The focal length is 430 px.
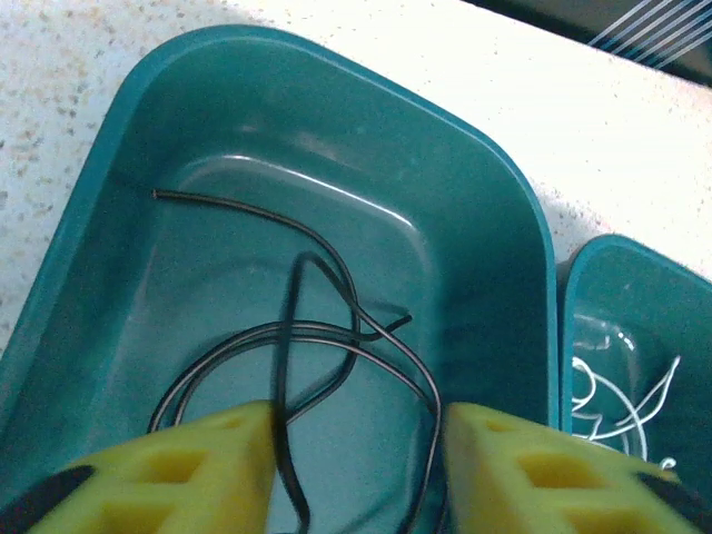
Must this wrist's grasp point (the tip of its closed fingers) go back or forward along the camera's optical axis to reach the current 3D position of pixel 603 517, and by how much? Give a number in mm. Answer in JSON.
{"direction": "back", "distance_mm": 36}

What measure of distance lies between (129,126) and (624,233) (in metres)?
0.341

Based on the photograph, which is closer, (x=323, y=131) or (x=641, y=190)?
(x=323, y=131)

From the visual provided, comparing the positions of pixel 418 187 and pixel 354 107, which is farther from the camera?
pixel 418 187

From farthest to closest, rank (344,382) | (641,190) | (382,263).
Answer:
(641,190) → (382,263) → (344,382)

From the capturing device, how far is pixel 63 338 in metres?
0.108

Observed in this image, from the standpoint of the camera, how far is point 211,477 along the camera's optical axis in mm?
61

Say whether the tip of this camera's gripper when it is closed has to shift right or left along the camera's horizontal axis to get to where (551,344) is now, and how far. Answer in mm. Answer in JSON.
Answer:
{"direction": "right", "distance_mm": 73}

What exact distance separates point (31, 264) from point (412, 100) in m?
0.147

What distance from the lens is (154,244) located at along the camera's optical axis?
0.534 ft

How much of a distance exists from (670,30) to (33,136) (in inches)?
18.97

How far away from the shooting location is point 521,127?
297mm

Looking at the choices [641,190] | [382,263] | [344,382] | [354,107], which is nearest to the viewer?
[354,107]

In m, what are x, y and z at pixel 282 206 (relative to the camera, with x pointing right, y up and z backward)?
(-0.033, 0.027, -0.193)

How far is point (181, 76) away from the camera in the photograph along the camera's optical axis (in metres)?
0.128

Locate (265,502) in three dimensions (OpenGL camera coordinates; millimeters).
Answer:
(-18, -48, -87)

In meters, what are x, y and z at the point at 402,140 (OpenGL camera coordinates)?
(0.019, 0.052, -0.179)

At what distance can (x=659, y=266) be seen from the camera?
0.721 feet

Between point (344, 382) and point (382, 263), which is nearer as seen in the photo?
point (344, 382)

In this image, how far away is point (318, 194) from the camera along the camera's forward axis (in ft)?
0.663

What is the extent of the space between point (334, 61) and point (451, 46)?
0.552 ft

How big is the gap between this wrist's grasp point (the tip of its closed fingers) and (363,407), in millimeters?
101

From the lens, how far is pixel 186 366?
16.0 cm

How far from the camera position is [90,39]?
0.175m

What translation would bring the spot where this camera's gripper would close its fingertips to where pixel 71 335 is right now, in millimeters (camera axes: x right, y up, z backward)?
(-77, 16, -21)

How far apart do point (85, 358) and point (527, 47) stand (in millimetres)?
347

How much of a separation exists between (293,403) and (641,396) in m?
0.234
